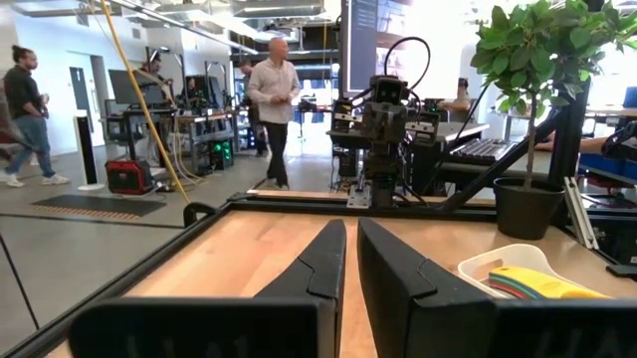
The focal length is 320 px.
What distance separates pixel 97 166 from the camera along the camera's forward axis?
4.556 metres

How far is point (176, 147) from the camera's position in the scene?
447.2 centimetres

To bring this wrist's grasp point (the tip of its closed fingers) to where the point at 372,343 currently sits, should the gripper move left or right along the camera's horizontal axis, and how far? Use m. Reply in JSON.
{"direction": "right", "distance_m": 0.045}

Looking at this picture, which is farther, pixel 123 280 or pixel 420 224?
pixel 420 224

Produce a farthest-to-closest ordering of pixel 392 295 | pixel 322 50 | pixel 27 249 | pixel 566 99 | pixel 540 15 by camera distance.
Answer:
1. pixel 322 50
2. pixel 27 249
3. pixel 566 99
4. pixel 540 15
5. pixel 392 295

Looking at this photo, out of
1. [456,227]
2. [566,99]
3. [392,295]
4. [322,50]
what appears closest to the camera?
[392,295]

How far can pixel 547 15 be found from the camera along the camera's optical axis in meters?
0.473

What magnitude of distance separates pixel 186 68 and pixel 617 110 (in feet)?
18.193

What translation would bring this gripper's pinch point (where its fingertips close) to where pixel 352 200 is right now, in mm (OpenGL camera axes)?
(65, -24, -658)

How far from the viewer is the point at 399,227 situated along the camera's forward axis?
0.665 m

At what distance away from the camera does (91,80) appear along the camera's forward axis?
5241 mm

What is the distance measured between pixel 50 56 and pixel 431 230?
6432mm

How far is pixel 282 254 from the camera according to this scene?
54.8cm

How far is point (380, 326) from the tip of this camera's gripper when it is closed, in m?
0.035

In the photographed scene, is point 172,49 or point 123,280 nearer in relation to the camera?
point 123,280

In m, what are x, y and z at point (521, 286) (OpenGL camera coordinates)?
(0.203, -0.107, -0.325)

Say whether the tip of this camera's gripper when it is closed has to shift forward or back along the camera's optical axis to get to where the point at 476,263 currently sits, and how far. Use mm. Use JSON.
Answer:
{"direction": "forward", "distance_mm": 254}

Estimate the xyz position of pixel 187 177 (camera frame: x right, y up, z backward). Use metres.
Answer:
(-1.847, 0.064, -4.444)

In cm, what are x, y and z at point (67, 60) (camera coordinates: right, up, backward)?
(-400.3, 192.4, -502.1)

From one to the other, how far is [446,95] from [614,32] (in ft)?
3.046

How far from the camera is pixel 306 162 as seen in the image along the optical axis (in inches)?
198.71

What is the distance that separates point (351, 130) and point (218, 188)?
3.625 meters

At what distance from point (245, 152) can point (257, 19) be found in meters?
2.257

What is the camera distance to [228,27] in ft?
17.303

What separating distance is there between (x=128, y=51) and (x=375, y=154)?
5855mm

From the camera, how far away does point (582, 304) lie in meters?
0.035
